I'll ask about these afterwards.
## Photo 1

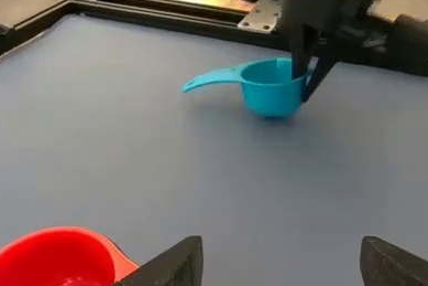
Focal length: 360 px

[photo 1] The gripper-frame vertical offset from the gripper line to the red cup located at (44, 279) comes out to 60 mm down.
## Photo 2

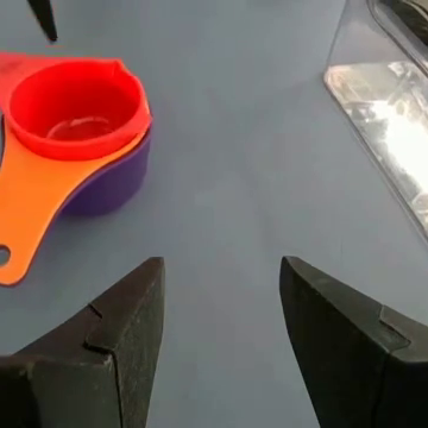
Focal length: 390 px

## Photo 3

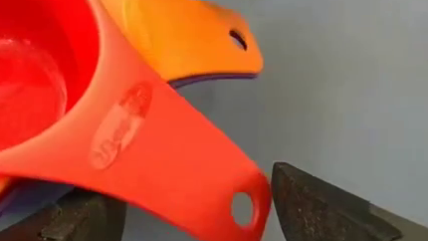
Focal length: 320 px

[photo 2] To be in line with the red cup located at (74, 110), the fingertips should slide 89 mm to the left.
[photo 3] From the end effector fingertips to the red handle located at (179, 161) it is 29 mm.
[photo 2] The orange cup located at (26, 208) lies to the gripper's left.
